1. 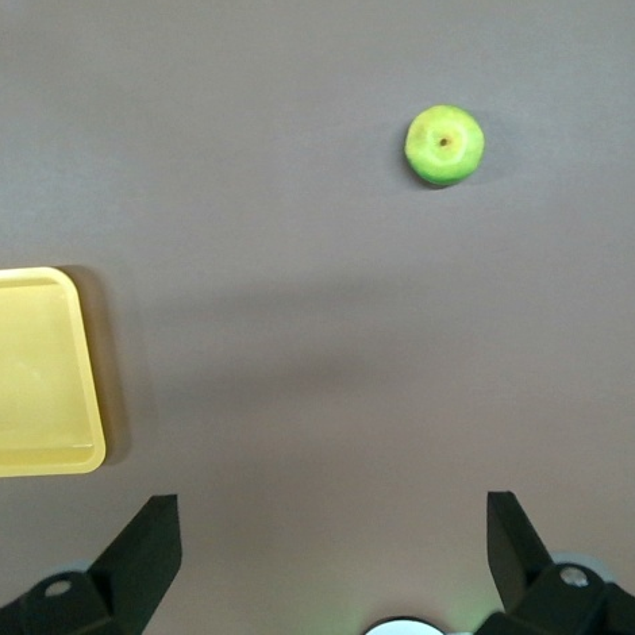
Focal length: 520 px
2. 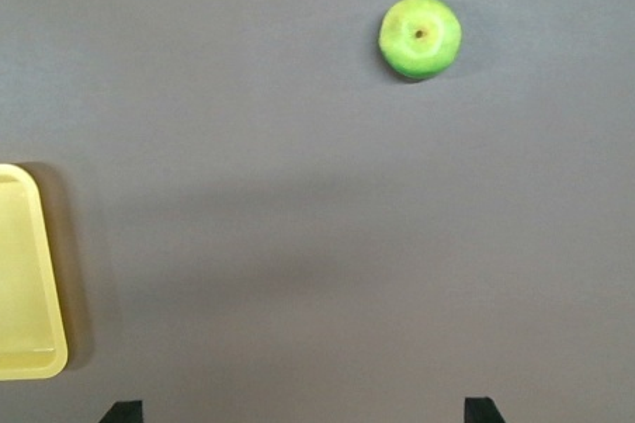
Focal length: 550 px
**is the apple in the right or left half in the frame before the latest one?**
Right.

